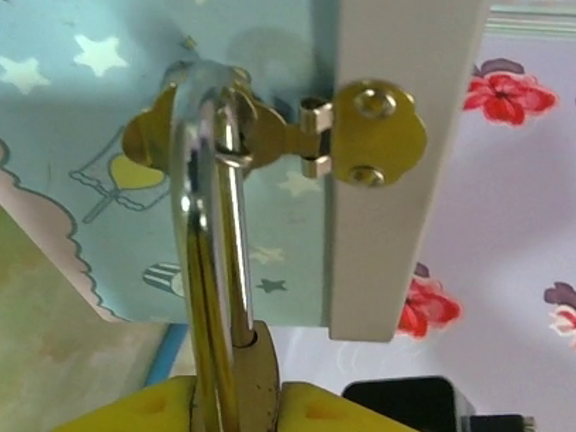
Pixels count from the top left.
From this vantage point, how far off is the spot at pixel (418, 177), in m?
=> 0.086 m
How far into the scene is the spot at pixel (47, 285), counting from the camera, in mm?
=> 150 mm
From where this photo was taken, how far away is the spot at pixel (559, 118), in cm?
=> 68.3 cm
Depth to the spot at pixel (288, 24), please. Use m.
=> 0.064 m
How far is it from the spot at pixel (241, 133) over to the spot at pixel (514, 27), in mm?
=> 728 mm
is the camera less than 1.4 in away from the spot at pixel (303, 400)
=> No
